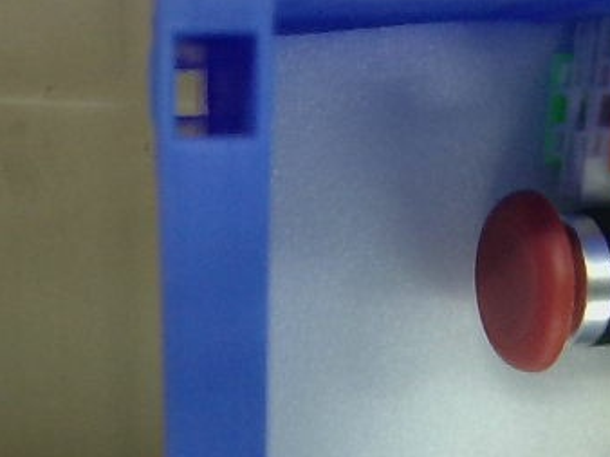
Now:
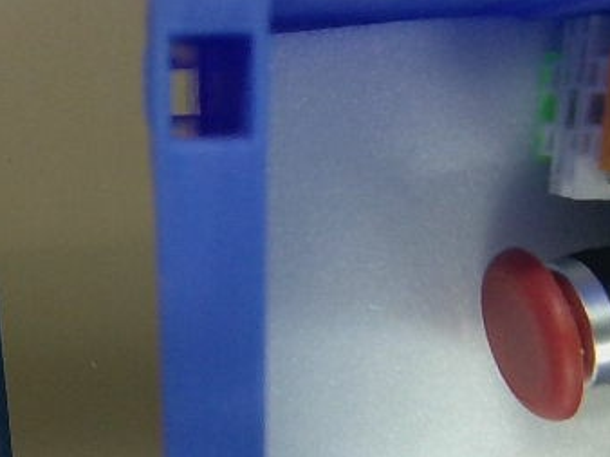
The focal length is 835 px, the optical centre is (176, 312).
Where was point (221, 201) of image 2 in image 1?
moved
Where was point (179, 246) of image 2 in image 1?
moved
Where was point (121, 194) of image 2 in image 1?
out of view
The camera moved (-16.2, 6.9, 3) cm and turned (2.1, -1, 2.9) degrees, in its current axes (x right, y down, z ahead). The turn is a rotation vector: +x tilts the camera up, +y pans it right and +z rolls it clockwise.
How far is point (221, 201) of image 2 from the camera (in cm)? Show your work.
In image 1: it moved, so can't triangulate
Depth by eye ≈ 8.8 cm
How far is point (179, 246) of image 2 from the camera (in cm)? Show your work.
In image 1: it moved, so can't triangulate
Depth by eye ≈ 8.9 cm
